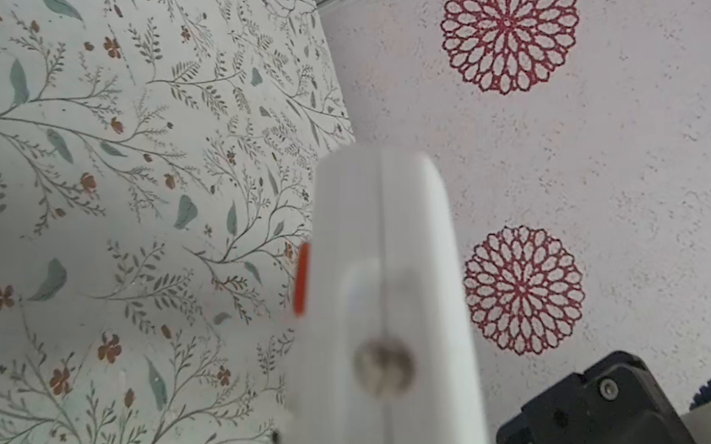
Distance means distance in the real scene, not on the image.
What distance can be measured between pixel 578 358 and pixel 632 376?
2.158 ft

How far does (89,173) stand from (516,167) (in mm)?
625

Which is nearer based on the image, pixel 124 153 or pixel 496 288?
pixel 124 153

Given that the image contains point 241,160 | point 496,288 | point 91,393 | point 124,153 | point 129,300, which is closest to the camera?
point 91,393

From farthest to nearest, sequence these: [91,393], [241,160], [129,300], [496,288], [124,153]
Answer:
[496,288] → [241,160] → [124,153] → [129,300] → [91,393]

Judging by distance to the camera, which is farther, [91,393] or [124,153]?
[124,153]

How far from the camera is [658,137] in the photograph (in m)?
0.761

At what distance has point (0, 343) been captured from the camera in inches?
11.17

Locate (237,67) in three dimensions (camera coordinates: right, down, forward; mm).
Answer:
(-123, -152, 579)

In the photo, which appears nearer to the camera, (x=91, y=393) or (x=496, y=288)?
(x=91, y=393)

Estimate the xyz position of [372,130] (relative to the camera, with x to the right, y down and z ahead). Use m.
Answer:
(0.027, -0.144, 0.912)

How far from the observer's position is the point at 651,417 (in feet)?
0.596

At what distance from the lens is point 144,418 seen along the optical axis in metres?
0.354

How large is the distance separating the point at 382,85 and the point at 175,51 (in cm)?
47.5

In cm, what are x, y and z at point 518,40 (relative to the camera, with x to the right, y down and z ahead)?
(24.8, -26.1, 82.9)

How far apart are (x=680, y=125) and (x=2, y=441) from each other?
79.5 centimetres

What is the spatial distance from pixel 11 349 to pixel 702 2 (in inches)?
33.28

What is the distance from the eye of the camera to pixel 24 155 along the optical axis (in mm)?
319

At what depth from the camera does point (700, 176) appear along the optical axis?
0.742 m

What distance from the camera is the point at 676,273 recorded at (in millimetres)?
758

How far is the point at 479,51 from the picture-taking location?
85.2 centimetres

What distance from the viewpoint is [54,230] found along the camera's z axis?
326mm

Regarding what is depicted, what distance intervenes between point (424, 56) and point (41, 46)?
0.631 metres
